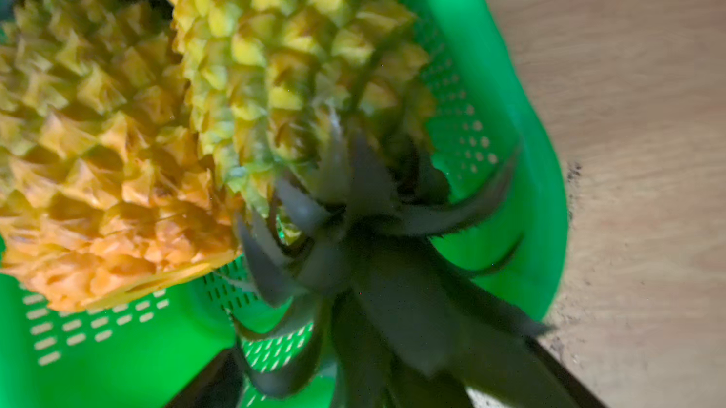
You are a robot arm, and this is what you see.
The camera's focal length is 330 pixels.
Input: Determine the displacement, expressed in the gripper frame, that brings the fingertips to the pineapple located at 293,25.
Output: Left: 2.5 cm, up: 8.2 cm, forward: 4.4 cm.
